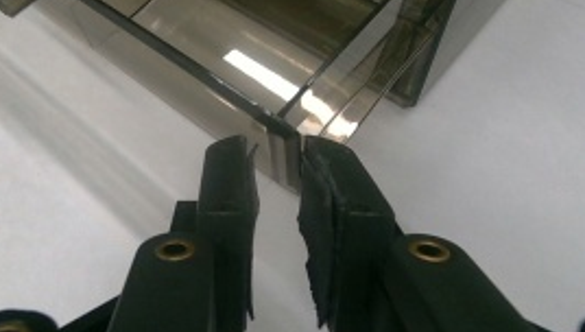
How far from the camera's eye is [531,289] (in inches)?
5.50

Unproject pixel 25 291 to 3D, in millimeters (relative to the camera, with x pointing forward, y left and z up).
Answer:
(134, 80, -38)

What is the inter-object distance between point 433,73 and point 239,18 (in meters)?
0.079

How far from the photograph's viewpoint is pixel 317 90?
91 millimetres

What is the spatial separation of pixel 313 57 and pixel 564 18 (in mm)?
97

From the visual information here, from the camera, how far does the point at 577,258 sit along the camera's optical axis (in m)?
0.145

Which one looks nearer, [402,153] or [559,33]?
[402,153]

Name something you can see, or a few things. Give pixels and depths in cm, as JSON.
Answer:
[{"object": "drawer", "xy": [212, 1], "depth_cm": 19.4}]

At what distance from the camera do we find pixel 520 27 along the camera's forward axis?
190mm

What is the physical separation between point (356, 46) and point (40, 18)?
0.151m

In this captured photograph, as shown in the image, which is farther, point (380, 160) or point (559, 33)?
point (559, 33)

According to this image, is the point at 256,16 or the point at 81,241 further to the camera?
the point at 256,16

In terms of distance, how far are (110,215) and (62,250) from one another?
0.018 metres

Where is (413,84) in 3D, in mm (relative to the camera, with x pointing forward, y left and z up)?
(160, -39, 27)

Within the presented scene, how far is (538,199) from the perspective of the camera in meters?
0.154

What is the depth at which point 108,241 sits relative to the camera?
0.143m

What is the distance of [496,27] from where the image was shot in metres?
0.190

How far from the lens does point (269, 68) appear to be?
177 mm
